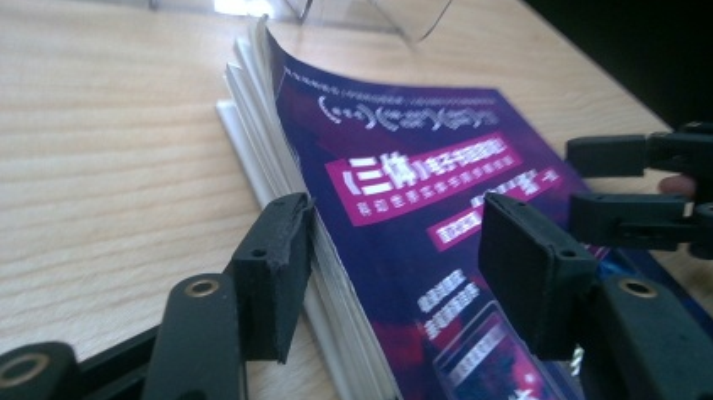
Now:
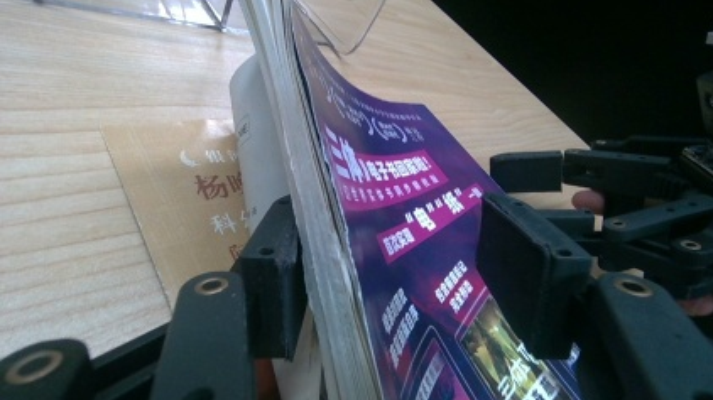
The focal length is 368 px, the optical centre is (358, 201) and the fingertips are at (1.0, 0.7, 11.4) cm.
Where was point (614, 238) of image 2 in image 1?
[709, 224]
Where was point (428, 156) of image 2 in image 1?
[503, 136]
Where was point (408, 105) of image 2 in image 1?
[480, 90]
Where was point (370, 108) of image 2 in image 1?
[439, 101]
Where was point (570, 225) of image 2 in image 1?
[657, 210]
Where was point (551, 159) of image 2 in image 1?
[633, 143]
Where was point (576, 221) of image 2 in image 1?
[665, 206]
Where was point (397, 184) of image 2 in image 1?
[465, 171]
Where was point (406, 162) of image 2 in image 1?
[477, 147]
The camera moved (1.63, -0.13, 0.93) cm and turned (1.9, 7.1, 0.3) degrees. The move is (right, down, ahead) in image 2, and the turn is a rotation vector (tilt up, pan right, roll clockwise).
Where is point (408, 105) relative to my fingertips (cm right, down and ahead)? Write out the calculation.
In image 1: (480, 90)
Lens distortion: small
Corrected for the turn = (480, 90) rotated by (-1.9, -7.1, -0.3) degrees = (430, 106)
Shift in x = 430 - 408 = 22 px
Pixels from centre = 430 - 358 = 72 px
Depth = (focal length * move right - pixels from centre * move ahead) / shift = (368 * 1.63 - 72 * 0.93) / 22 = (599.84 - 66.96) / 22 = 532.88 / 22 = 24.2 cm
Right of the camera = (x - centre x) * depth / focal length = (408 - 358) * 24.2 / 368 = 3.3 cm
Down from the camera = (y - centre y) * depth / focal length = (105 - 201) * 24.2 / 368 = -6.3 cm
Offset = (right, down, depth) - fingertips = (3.3, -6.3, 24.2) - (1.0, 0.7, 11.4) = (2.3, -7.0, 12.8) cm
Between the fingers? no
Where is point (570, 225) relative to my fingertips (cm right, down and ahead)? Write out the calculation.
In image 1: (657, 210)
Lens distortion: small, but there's too little parallax to triangulate reliably
Depth by eye: about 15.6 cm
Right of the camera = (x - centre x) * depth / focal length = (570 - 358) * 15.6 / 368 = 9.0 cm
Down from the camera = (y - centre y) * depth / focal length = (225 - 201) * 15.6 / 368 = 1.0 cm
Offset = (right, down, depth) - fingertips = (9.0, 1.0, 15.6) - (1.0, 0.7, 11.4) = (8.0, 0.3, 4.2) cm
Between the fingers? no
